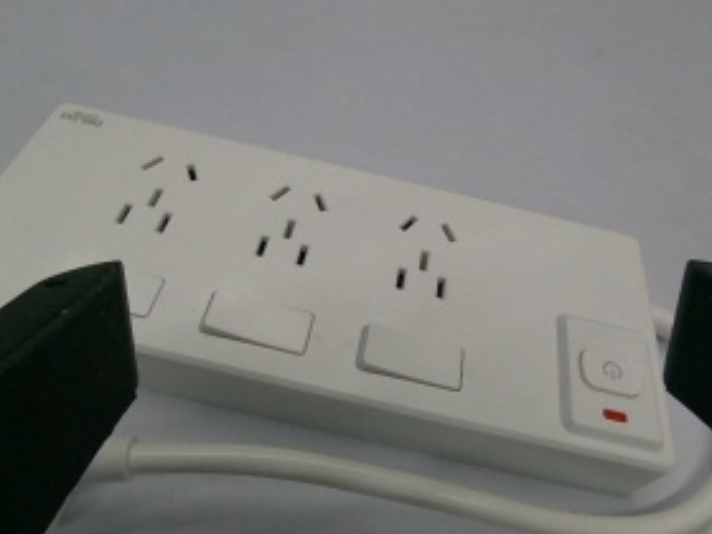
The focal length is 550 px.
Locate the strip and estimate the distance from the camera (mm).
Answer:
(301,319), 157 mm

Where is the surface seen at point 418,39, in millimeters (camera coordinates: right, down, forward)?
(33, -122, 296)

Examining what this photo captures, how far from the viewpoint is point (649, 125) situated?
0.909ft

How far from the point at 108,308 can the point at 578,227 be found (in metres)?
0.16

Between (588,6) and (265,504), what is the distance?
343mm

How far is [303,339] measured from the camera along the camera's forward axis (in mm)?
153

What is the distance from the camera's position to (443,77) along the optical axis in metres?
0.28

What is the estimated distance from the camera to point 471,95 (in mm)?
273

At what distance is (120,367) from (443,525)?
10.8 cm

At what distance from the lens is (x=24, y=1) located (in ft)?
0.88

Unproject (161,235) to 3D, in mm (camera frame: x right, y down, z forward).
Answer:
(-59, -10, 169)

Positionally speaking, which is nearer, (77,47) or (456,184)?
(456,184)

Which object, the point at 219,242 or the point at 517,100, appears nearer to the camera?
the point at 219,242

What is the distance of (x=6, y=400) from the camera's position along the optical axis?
6.3 centimetres

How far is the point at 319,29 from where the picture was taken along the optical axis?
28.8 cm

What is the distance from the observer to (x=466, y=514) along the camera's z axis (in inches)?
5.48

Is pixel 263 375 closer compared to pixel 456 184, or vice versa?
pixel 263 375

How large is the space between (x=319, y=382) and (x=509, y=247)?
8.1cm
